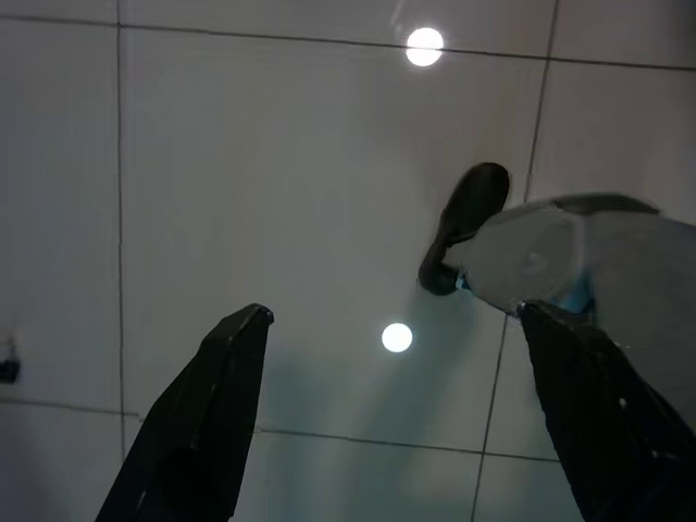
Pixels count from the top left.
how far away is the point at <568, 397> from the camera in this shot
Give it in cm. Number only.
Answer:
8.7
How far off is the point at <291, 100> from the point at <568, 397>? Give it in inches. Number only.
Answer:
22.3
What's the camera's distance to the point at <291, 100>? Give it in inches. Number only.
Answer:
23.1
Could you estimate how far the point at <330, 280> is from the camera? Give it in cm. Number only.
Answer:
63.3
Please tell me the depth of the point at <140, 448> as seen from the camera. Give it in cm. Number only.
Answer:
6.7
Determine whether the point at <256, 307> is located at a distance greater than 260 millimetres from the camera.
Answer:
no
